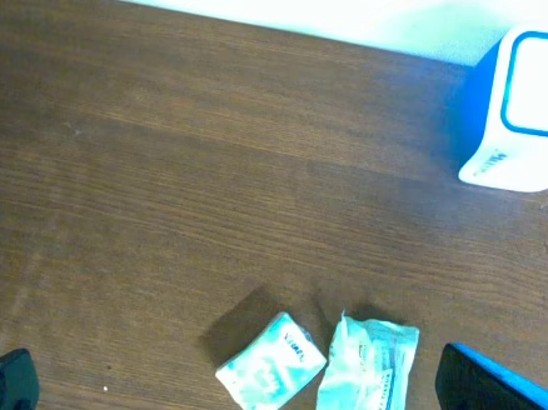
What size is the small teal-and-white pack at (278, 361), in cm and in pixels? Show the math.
Physical size ≈ 7.7 cm
Edges: (235, 401), (308, 334)
Apparent size = √((308 − 235)² + (401 − 334)²) = 99 px
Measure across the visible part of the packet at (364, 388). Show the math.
Physical size ≈ 6.4 cm
Edges: (322, 381), (404, 396)
Apparent size = √((404 − 322)² + (396 − 381)²) = 83 px
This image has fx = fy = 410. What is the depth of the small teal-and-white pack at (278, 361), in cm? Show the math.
Distance = focal length × physical size ÷ apparent size = 410 × 7.7 ÷ 99 = 31.9 cm
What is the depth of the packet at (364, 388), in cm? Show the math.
Distance = focal length × physical size ÷ apparent size = 410 × 6.4 ÷ 83 = 31.6 cm
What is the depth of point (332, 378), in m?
0.313
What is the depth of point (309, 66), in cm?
43.8
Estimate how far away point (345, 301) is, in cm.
36.5
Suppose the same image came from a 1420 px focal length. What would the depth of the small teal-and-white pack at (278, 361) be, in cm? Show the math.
Distance = focal length × physical size ÷ apparent size = 1420 × 7.7 ÷ 99 = 110.4 cm
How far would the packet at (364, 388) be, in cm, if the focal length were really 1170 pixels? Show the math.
Distance = focal length × physical size ÷ apparent size = 1170 × 6.4 ÷ 83 = 90.2 cm
